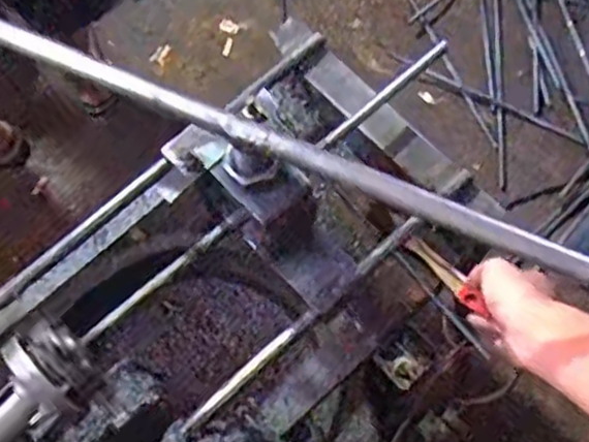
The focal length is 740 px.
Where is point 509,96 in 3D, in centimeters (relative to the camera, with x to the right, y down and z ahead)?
(44.5, -25.7, 154.3)

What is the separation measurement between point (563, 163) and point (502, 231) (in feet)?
3.559

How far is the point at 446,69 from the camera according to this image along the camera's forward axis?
154.5 cm

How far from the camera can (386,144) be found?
2.392 feet

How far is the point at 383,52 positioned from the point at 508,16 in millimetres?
284

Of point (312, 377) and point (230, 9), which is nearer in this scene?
point (312, 377)

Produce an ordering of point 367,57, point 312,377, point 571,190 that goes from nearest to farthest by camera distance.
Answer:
1. point 312,377
2. point 571,190
3. point 367,57

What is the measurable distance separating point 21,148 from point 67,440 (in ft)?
2.821

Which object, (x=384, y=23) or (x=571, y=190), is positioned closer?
(x=571, y=190)

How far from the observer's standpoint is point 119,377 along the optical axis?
2.513 feet

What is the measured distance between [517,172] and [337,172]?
41.87 inches

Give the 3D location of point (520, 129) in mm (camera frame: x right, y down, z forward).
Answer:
(457, -185, 1514)

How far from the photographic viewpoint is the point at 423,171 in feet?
2.366

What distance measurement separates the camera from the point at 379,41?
158.4cm

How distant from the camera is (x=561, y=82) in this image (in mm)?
1553

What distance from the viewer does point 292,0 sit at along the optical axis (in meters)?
1.631

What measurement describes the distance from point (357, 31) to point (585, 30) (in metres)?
0.483

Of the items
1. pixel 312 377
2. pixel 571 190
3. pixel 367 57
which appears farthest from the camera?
pixel 367 57

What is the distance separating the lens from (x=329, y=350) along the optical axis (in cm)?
74.3

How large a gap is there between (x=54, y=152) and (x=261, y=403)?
3.041 feet

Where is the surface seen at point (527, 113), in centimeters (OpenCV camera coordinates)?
(47.7, -22.1, 153.1)

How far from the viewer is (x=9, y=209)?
4.813 feet

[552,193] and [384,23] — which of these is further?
[384,23]
